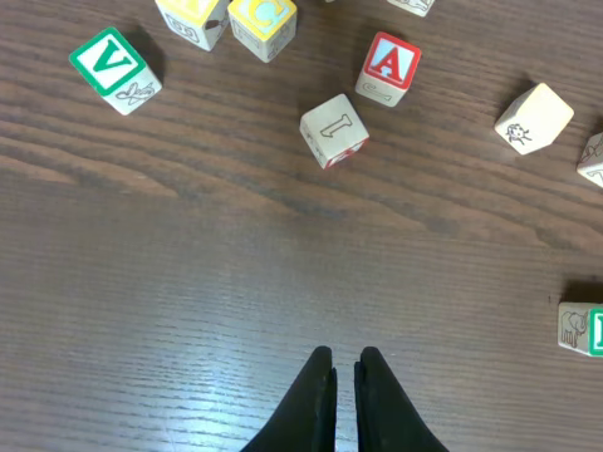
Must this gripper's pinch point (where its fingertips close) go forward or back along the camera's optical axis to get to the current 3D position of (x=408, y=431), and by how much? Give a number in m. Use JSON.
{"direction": "back", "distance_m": 0.037}

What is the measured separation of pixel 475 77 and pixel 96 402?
12.56 inches

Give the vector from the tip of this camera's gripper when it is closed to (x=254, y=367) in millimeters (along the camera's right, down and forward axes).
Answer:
(-37, 54, 161)

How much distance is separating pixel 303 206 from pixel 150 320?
0.116 metres

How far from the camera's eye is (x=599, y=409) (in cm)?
26.2

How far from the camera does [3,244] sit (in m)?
0.255

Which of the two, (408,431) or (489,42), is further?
(489,42)

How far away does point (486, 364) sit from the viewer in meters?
0.261

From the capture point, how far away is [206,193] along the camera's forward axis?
261mm

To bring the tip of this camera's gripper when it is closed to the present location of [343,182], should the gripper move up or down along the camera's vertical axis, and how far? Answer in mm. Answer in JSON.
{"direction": "up", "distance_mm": 62}

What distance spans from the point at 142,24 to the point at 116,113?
0.059 meters

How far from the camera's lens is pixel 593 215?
0.887 feet

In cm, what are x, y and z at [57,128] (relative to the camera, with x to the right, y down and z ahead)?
(-14.6, -5.9, 26.0)

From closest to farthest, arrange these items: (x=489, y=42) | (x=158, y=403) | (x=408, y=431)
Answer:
(x=408, y=431) < (x=158, y=403) < (x=489, y=42)

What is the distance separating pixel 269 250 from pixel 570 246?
20.9cm

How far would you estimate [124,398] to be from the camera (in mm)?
252

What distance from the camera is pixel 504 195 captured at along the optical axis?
26.9cm

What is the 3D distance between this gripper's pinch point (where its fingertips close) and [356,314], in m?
0.169

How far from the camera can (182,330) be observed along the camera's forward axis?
255 millimetres

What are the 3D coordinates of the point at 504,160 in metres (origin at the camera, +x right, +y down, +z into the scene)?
(0.141, -0.046, 0.270)

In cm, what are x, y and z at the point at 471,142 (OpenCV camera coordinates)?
(11.7, -5.7, 27.0)

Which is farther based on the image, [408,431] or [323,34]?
[323,34]

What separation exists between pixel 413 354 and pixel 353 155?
0.447 feet

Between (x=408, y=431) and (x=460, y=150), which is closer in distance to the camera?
(x=408, y=431)

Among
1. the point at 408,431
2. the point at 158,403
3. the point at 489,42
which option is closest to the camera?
the point at 408,431

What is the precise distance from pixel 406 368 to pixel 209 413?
0.412 ft

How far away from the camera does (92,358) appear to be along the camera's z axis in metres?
0.253
